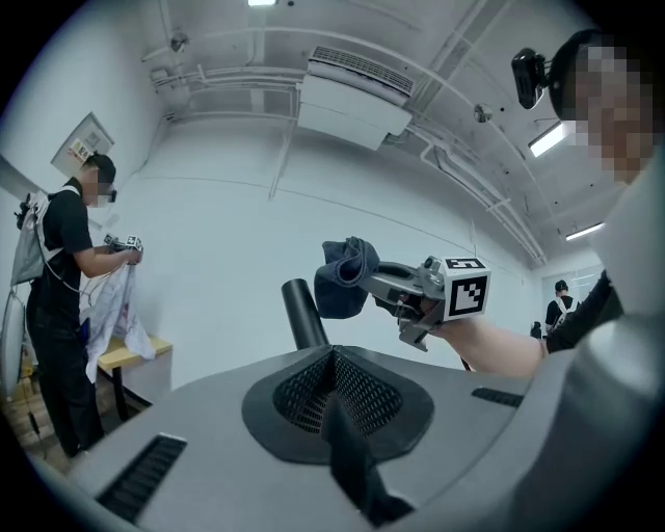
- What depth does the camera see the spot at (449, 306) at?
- It's 171 mm away.
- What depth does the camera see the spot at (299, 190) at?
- It's 1309 mm away.
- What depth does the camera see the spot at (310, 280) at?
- It's 1169 mm away.
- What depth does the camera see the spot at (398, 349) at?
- It's 1176 mm away.
